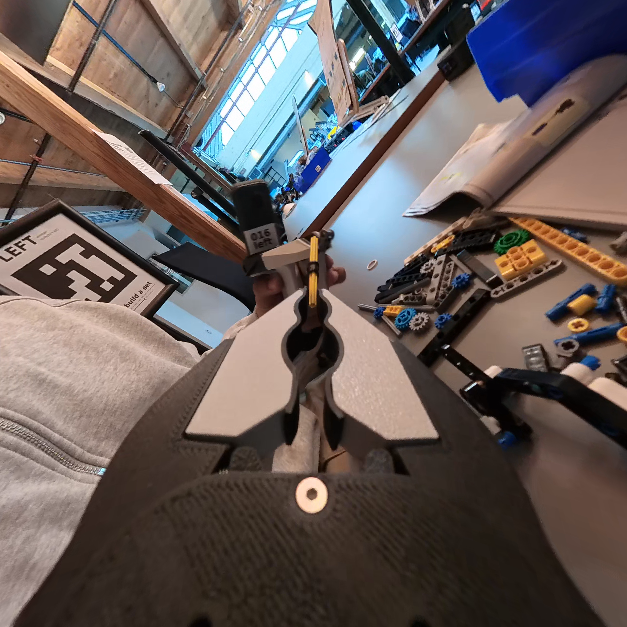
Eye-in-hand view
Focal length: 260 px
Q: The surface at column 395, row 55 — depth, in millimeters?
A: Estimated at 1315 mm.
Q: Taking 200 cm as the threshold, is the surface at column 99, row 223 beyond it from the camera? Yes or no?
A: yes
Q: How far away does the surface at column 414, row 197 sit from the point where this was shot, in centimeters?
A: Depth: 38.6 cm.
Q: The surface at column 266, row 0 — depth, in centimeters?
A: Close to 457.8 cm.
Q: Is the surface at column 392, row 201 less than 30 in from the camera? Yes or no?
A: yes
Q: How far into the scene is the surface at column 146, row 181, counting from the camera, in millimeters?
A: I'd say 1648 mm.
